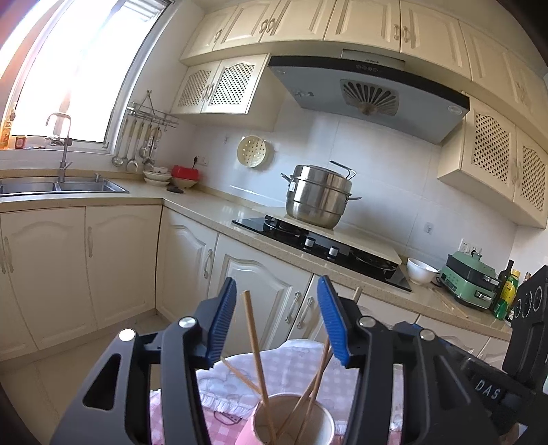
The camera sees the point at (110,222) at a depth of 28 inches.
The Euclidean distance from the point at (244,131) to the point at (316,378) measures 60 inches.
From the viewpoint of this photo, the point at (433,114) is 25 inches away.
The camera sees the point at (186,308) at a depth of 39 inches.
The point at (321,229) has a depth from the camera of 33 inches.
